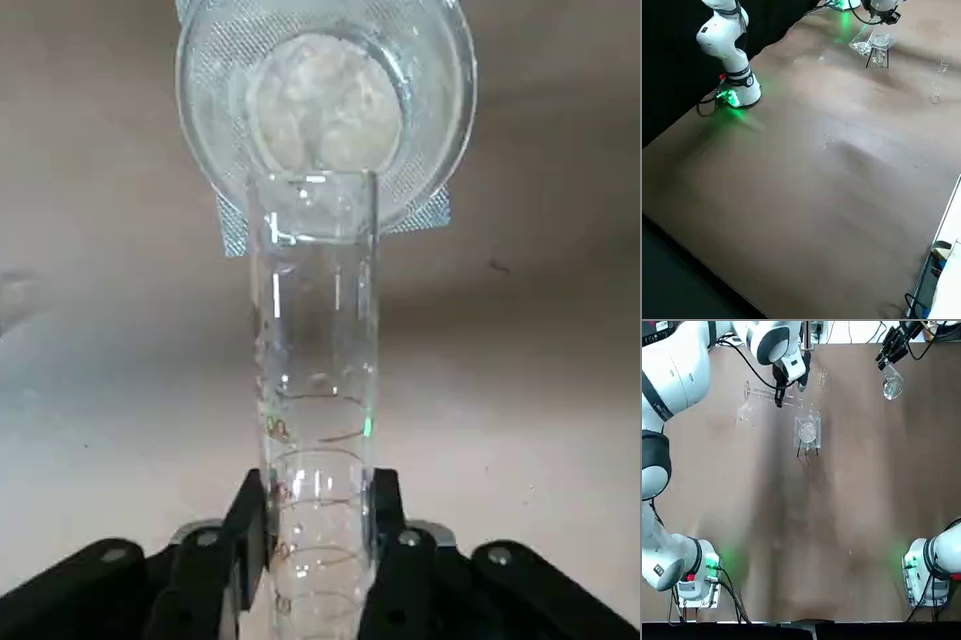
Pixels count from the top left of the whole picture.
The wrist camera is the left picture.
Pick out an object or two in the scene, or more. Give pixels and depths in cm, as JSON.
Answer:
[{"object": "tube", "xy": [313, 399], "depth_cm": 12.6}]

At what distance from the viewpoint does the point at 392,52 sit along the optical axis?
0.17 m

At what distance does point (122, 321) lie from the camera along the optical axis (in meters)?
0.44

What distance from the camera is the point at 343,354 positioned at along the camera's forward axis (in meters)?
0.12

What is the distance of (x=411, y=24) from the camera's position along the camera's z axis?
0.545 feet

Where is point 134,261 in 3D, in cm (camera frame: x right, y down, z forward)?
(-14.8, -4.7, 42.5)

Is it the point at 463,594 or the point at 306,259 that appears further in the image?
the point at 306,259

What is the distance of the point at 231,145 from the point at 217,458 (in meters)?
0.35

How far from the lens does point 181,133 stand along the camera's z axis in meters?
0.40

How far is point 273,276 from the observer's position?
0.12 metres

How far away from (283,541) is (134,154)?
0.35 m

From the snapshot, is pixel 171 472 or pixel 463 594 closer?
pixel 463 594

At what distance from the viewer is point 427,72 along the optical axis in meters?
0.17

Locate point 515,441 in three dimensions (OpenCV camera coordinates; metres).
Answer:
(0.184, 0.115, 0.474)

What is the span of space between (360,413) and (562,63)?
0.37 metres

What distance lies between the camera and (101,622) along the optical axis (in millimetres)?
99

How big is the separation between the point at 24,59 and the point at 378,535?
0.42m

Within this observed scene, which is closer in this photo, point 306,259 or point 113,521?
point 306,259
